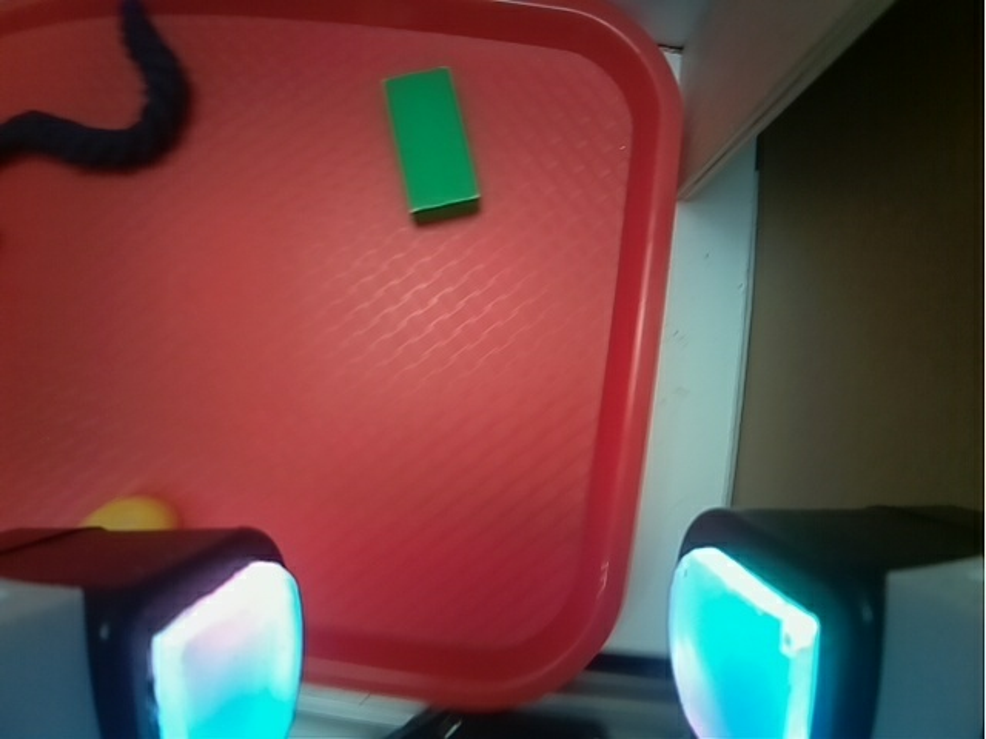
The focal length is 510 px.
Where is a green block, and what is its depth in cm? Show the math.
Location: (432, 142)
Endpoints: (415, 73), (448, 216)
Size in pixels = √((448 − 415)² + (216 − 73)²) = 147 px
Physical size ≈ 6.7 cm
Distance = focal length × physical size / size in pixels = 510 × 6.7 / 147 = 23.2 cm
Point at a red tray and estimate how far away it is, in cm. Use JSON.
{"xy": [632, 385], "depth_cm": 21.2}
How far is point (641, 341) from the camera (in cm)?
21.2
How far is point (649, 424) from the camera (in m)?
0.21
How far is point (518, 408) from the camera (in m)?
0.23
